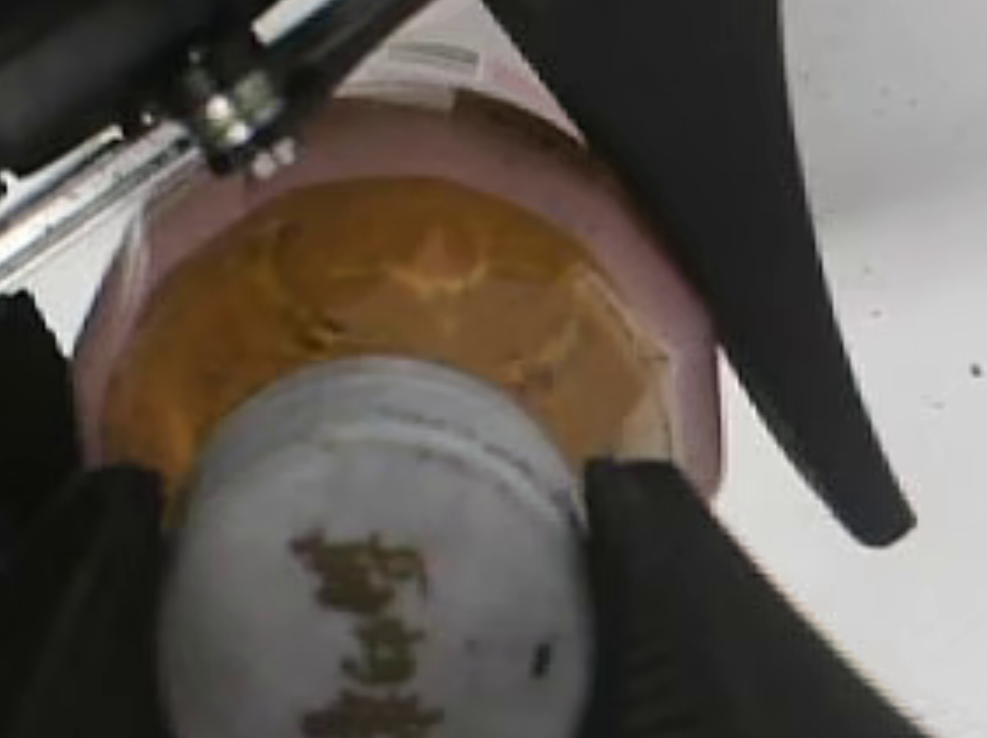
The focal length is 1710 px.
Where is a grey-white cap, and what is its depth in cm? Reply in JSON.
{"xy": [376, 603], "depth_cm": 10.7}
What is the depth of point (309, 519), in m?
0.11
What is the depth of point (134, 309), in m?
0.15
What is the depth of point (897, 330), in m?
0.32
